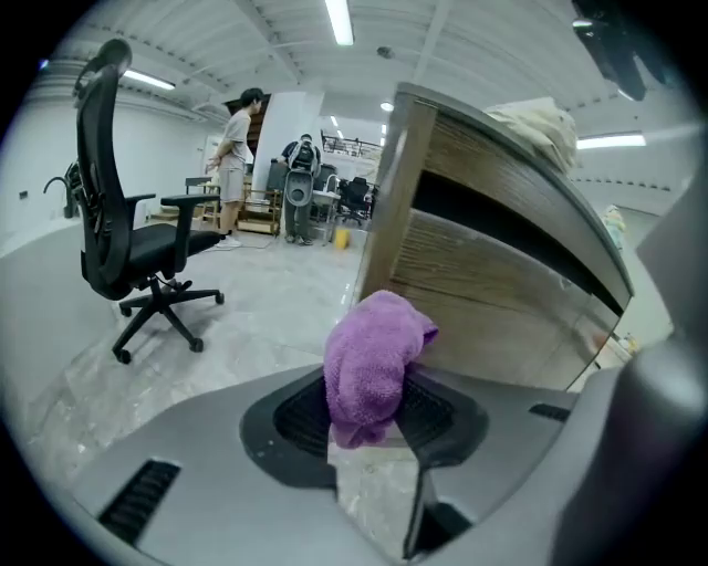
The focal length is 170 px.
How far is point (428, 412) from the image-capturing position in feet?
0.20

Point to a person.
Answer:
(235, 144)

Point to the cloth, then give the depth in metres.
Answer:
(375, 364), 0.068 metres

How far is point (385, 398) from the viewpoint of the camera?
7.0cm

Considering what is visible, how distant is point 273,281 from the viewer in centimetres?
123.1

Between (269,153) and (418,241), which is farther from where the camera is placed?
(269,153)

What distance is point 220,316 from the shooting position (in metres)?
0.76

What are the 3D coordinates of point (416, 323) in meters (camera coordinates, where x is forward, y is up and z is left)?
(0.086, -0.022, -0.032)

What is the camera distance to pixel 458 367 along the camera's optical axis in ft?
0.51

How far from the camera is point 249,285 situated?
3.614ft

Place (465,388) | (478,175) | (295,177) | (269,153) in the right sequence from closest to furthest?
(465,388), (478,175), (295,177), (269,153)

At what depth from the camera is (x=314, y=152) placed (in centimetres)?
173.1

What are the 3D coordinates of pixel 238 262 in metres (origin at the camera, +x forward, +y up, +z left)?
(1.381, 0.191, 1.128)

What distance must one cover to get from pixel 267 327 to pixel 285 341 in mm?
141

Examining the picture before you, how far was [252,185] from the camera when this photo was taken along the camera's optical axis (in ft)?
8.36

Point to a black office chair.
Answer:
(125, 228)

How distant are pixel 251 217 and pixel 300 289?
229.6 centimetres

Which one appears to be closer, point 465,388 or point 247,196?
point 465,388

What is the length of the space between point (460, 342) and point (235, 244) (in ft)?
7.48

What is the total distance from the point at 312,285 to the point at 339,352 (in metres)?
1.28
